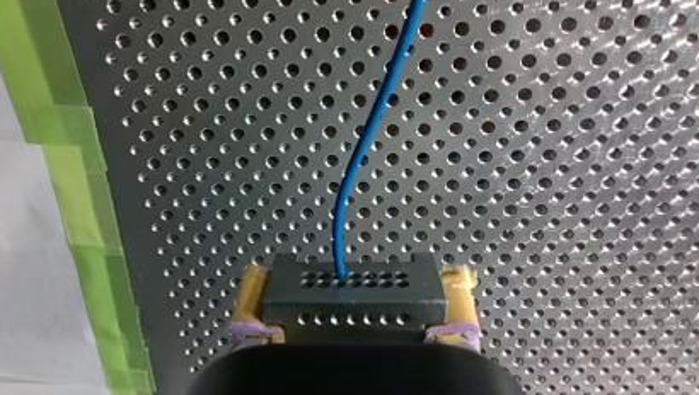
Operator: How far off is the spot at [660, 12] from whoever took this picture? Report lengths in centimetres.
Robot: Looks like 28.9 cm.
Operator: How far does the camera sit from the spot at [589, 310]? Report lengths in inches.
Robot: 15.2 in.
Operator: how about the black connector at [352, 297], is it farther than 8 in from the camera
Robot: no
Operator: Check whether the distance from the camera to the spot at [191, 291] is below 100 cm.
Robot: yes
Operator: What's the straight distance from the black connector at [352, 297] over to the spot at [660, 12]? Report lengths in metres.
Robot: It's about 0.278 m.
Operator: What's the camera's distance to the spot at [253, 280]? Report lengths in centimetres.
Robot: About 12.4 cm.
